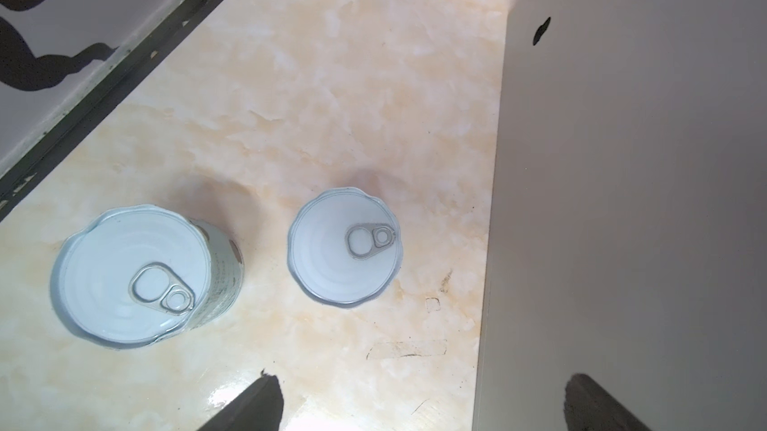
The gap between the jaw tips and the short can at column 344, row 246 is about 120 mm.
